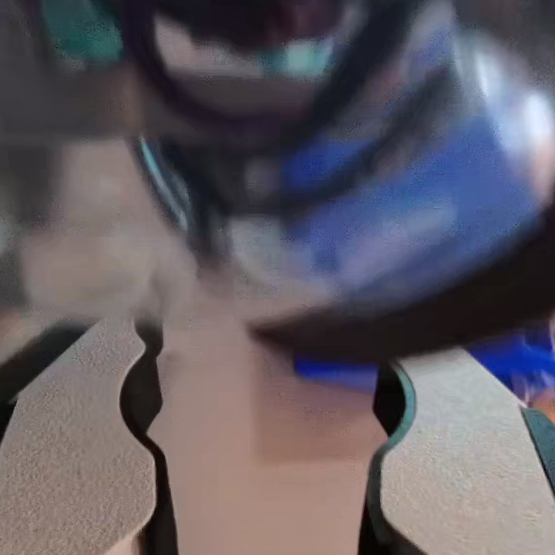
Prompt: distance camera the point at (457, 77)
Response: Depth: 37 mm.

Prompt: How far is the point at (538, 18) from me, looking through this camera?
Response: Somewhere near 36 mm.

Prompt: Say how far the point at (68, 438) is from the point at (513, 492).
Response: Roughly 67 mm in a straight line.

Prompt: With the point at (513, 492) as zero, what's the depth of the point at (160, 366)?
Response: That's about 80 mm.

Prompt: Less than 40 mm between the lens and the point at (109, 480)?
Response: No.

